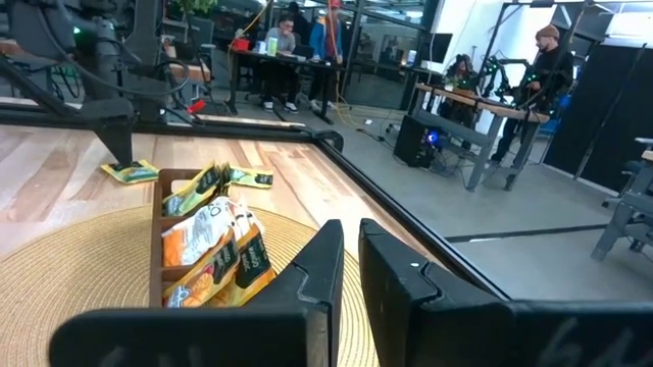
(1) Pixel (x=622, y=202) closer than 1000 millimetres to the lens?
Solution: no
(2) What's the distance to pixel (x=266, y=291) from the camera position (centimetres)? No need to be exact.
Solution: Somewhere near 6 centimetres.
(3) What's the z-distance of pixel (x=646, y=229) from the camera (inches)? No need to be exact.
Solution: The camera is 93 inches from pixel (x=646, y=229).
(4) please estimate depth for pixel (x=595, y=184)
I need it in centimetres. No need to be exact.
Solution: That's 395 centimetres.
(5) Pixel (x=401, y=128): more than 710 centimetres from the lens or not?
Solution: no
